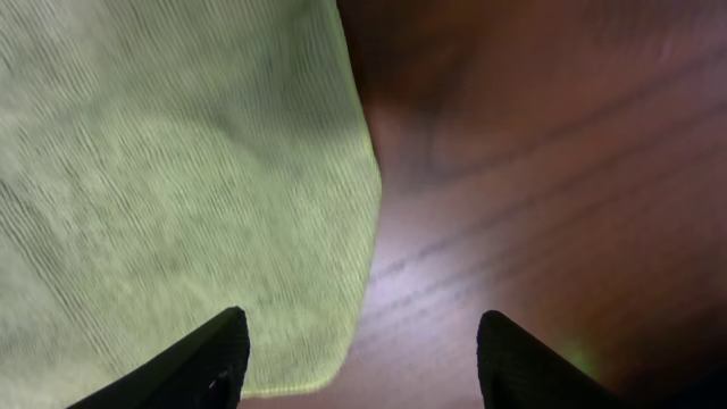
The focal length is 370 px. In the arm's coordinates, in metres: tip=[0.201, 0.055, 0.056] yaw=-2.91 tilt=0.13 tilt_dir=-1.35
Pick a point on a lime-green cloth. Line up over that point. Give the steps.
Lime-green cloth: at (190, 185)
Spot straight below the gripper: (360, 236)
Error right in the picture ≈ -0.072 m
Error up in the picture ≈ 0.023 m
Picture right, in the arm's axes = (cos(yaw), sin(yaw)) = (cos(-2.91), sin(-2.91)) = (-0.973, -0.230)
Picture up, in the arm's axes = (-sin(yaw), cos(yaw)) = (0.230, -0.973)
Move = error right * picture right + error up * picture up = -0.072 * (-0.973, -0.230) + 0.023 * (0.230, -0.973) = (0.075, -0.006) m
New position = tip + move = (0.201, 0.055) + (0.075, -0.006) = (0.276, 0.049) m
Length of the move = sqrt(0.075^2 + (-0.006)^2) = 0.075 m
Already lined up (within 0.02 m)? 0.075 >= 0.02, so no
